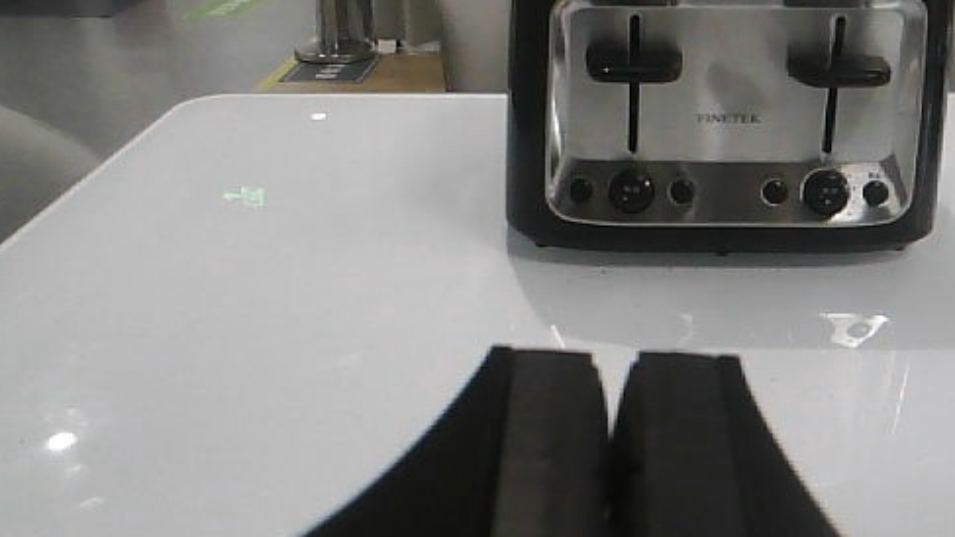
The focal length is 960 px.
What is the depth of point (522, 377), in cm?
10.8
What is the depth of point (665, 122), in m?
0.555
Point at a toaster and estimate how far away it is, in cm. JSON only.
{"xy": [728, 87], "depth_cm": 54.8}
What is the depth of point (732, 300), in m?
0.542
